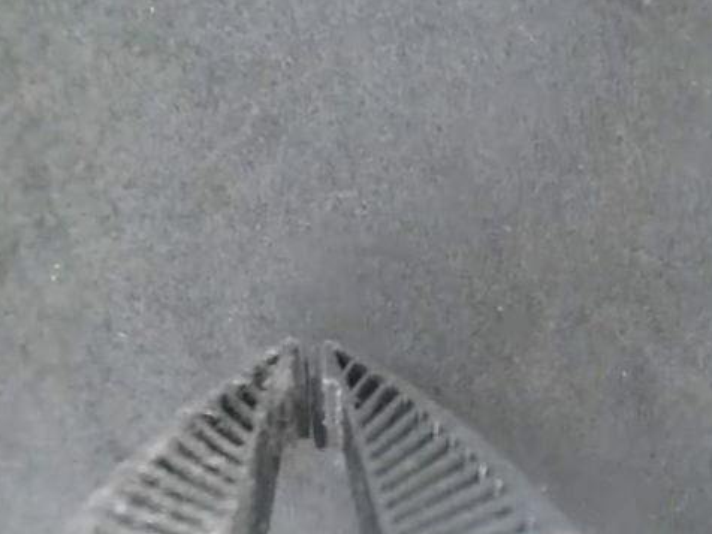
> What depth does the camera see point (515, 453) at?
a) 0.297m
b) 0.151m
b)
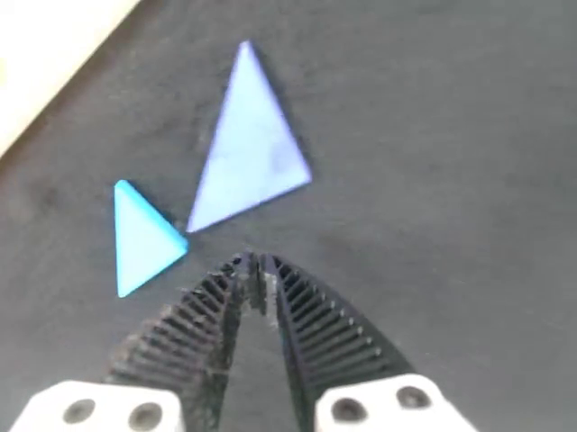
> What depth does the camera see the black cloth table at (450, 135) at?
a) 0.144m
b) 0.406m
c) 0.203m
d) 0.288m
a)
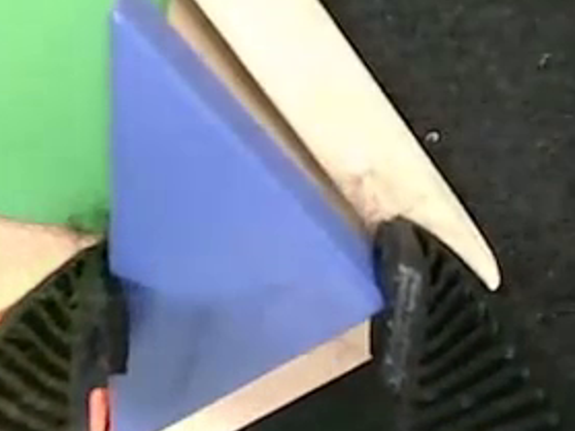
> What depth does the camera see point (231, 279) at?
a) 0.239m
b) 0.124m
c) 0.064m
b)
